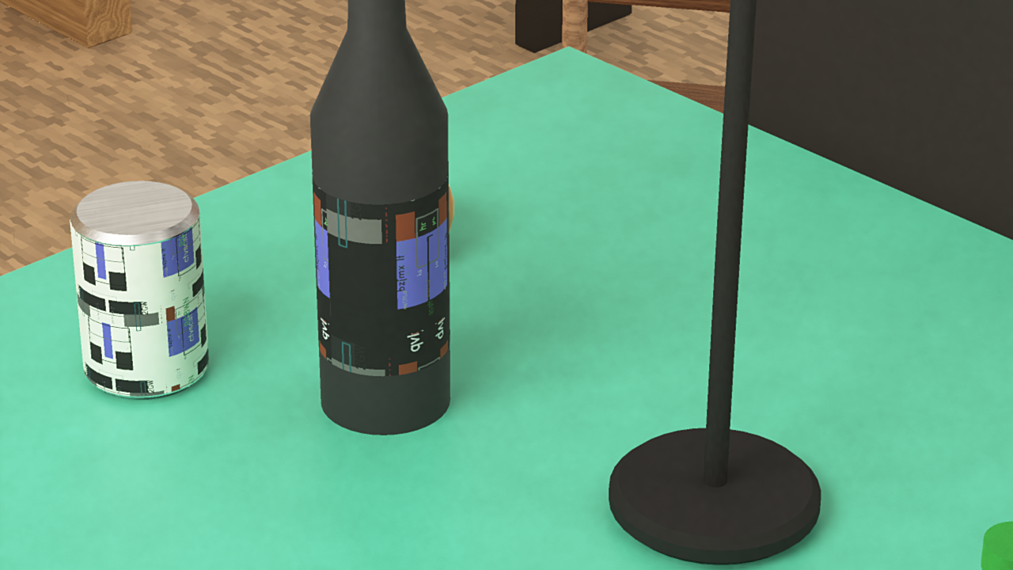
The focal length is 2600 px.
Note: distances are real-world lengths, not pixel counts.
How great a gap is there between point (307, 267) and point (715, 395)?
36.9 centimetres

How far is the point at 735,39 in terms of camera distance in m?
1.30

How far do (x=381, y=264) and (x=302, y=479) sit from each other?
12.9 centimetres

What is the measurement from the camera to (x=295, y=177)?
1.77m

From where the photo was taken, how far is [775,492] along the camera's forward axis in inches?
55.64

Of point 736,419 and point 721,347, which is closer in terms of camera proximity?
point 721,347

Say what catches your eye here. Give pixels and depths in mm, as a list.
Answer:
- can (140, 289): 1484 mm

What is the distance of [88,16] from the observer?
13.474ft

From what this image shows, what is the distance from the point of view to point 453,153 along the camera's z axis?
1.80 m

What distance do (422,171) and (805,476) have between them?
0.27m

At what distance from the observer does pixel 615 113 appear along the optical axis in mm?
1855

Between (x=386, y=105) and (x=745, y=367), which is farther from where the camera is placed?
(x=745, y=367)

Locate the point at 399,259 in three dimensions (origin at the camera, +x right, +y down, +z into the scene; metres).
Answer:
(-0.059, -0.014, 1.438)

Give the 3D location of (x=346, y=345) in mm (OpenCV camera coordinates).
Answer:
(-90, 34, 1470)

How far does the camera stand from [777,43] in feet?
6.79

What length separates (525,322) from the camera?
5.260 feet

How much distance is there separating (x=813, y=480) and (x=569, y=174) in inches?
16.20

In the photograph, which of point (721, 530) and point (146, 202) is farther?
point (146, 202)
